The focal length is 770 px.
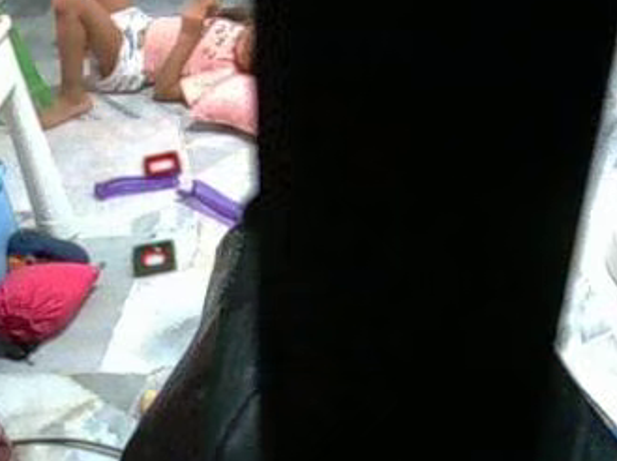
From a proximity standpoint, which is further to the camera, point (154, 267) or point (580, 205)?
point (154, 267)

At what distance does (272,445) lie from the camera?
0.206ft

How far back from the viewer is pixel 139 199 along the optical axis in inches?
55.18

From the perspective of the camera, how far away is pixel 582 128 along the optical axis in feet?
0.174

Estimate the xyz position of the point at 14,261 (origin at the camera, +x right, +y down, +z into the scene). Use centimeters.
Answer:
(-48.2, 5.1, 122.9)

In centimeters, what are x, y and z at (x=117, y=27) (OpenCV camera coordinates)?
(-41.8, -44.3, 164.7)

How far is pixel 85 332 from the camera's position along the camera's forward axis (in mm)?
1148

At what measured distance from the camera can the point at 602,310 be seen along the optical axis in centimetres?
109.9

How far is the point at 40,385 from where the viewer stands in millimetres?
1075

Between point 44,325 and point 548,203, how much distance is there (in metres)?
1.136

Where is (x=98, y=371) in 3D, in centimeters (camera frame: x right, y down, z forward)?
(-30.4, 20.5, 108.7)

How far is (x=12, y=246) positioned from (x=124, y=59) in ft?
1.995

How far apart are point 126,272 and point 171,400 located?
119.8cm

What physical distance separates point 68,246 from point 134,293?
0.143 m

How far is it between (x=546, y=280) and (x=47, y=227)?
1.310 m

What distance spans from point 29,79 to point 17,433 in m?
0.550

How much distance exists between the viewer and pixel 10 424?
40.40 inches

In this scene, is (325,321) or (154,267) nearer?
(325,321)

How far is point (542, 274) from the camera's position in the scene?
0.181 ft

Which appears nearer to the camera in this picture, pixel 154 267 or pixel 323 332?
pixel 323 332

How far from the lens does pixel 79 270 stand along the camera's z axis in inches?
46.70
